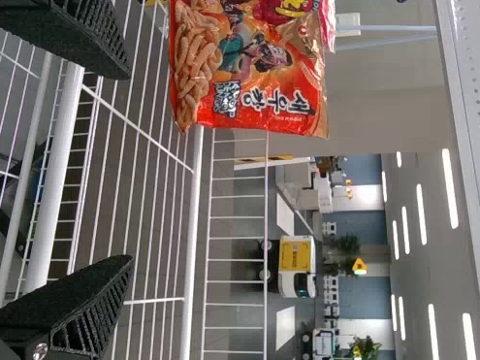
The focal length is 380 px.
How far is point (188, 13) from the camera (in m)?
0.466
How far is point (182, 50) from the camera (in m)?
0.453
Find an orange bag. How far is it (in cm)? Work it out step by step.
Location: (256, 81)
Edge pixels: (171, 63), (323, 69)
Size in the image = √((323 − 171)² + (69 − 63)²) = 152 px
Actual size ≈ 19.4 cm
Depth = focal length × actual size / size in the image = 380 × 19.4 / 152 = 48.5 cm
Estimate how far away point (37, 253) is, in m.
0.257
